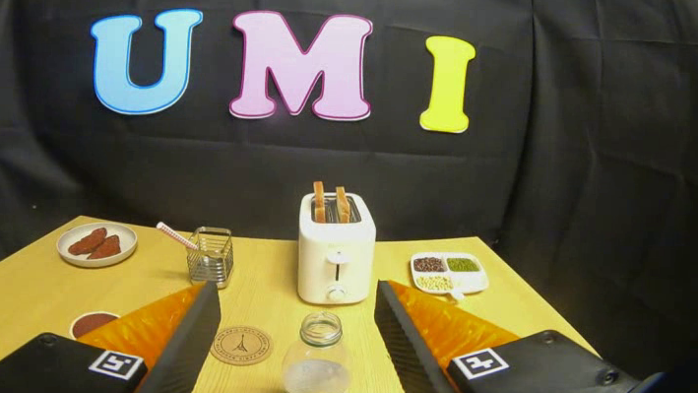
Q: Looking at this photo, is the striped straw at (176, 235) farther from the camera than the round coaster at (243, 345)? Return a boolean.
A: true
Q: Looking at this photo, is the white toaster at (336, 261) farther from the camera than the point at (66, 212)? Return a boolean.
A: false
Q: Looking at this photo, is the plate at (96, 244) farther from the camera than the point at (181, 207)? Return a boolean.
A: false
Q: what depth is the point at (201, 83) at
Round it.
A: 68cm
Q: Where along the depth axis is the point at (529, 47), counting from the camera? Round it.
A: 82cm
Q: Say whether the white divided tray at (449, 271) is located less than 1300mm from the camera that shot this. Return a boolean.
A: true
